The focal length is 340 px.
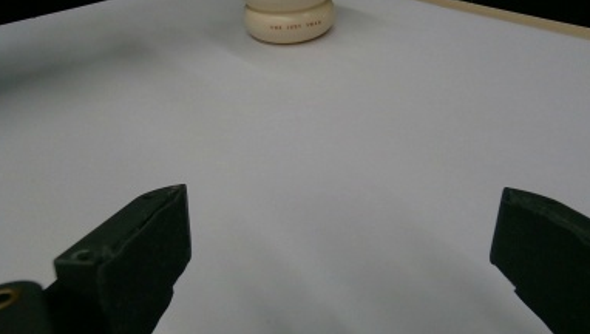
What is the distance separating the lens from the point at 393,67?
0.31 metres

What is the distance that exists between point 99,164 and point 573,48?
0.42m

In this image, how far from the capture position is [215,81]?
0.32m

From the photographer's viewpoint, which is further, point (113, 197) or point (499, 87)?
point (499, 87)

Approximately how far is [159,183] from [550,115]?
0.28m

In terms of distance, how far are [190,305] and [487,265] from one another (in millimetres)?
143

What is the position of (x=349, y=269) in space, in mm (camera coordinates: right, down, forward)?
(27, 50, 163)

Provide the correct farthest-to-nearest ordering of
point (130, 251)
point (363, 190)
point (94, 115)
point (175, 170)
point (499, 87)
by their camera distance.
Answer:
point (94, 115)
point (499, 87)
point (175, 170)
point (363, 190)
point (130, 251)

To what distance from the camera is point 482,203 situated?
18.4cm

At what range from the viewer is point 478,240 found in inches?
6.58

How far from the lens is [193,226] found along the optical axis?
193mm

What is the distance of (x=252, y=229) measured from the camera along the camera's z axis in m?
0.19

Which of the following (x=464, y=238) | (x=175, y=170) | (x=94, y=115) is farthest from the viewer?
(x=94, y=115)

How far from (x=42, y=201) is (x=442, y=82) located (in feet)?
1.01

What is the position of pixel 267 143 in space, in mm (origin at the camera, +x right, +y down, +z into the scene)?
(-19, -17, 242)

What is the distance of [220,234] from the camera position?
18.7 cm

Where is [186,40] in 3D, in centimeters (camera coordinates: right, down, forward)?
(-12.4, -14.4, 39.1)

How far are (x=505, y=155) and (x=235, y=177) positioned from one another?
17.4 centimetres

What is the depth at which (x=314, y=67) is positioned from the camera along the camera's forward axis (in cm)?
31.8

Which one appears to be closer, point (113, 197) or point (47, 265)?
point (47, 265)

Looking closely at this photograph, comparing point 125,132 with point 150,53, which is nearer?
point 125,132

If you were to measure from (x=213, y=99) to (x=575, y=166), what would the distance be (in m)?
0.27

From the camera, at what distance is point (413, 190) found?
19.6 centimetres
